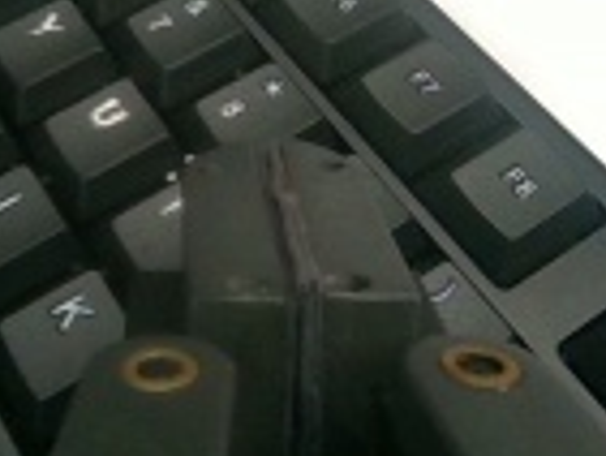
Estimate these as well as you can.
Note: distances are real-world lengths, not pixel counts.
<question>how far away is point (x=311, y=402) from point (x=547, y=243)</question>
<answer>59 mm</answer>
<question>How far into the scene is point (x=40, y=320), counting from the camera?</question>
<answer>114 mm</answer>
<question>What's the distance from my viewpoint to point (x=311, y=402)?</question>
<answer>77 mm</answer>
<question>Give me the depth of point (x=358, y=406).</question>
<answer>77 mm</answer>
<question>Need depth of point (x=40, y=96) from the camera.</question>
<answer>131 mm</answer>
